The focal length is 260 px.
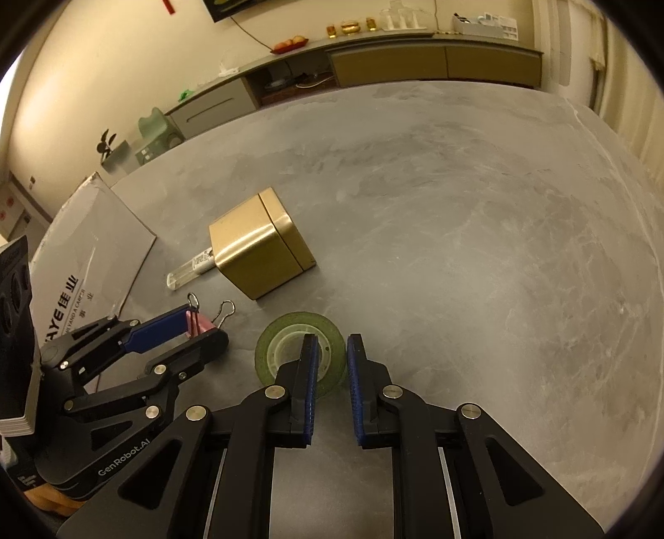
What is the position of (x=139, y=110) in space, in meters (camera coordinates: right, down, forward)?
(-1.604, -1.355, 1.398)

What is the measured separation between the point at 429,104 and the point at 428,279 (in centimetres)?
26.2

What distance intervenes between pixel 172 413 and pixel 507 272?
0.201 m

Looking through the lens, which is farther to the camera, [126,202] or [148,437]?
[126,202]

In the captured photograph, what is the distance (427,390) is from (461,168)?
179mm

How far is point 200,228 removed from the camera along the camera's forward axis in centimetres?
24.6

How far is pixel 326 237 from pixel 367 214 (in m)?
0.035

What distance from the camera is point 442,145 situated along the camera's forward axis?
214 mm

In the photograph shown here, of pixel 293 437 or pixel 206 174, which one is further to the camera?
pixel 206 174

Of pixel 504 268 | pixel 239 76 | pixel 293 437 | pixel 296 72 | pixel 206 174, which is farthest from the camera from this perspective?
pixel 296 72

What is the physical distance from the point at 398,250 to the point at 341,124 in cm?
20.5

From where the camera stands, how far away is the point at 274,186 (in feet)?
0.800

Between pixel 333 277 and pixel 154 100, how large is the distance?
2297mm

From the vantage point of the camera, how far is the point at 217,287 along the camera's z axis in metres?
0.192

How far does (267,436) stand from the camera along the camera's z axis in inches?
2.40

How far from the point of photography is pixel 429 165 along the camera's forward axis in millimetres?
203

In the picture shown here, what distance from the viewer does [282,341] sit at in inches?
5.10

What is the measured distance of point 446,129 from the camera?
228 mm

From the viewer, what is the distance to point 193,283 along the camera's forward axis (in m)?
0.204

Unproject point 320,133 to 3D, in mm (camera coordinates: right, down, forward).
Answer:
(-14, -164, 282)

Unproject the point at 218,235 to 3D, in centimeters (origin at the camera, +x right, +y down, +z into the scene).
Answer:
(-7.1, -2.1, 15.0)

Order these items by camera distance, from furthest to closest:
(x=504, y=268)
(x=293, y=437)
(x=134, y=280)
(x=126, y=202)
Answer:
(x=126, y=202)
(x=134, y=280)
(x=504, y=268)
(x=293, y=437)

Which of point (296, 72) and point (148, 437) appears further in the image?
point (296, 72)
